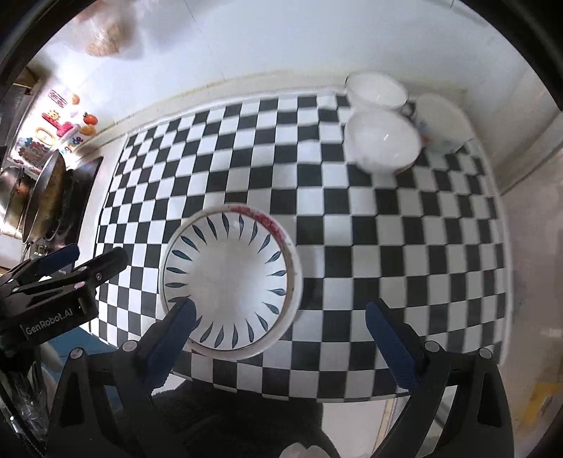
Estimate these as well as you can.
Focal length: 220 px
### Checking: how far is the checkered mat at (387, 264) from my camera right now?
~264 millimetres

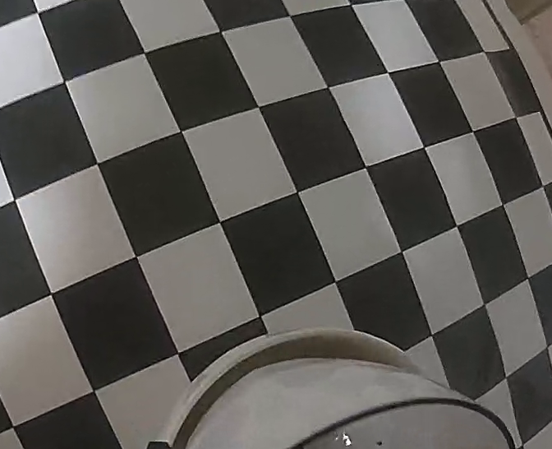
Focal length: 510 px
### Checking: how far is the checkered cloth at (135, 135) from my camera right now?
~208 millimetres

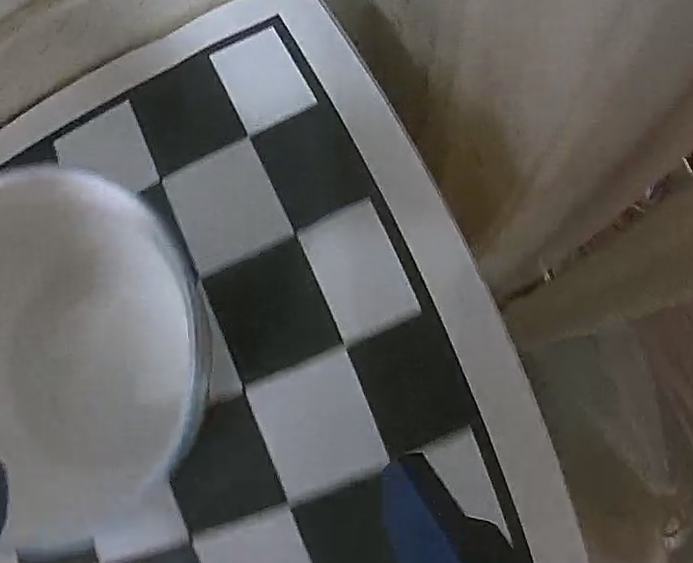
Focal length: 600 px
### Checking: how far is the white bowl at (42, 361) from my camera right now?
~155 millimetres

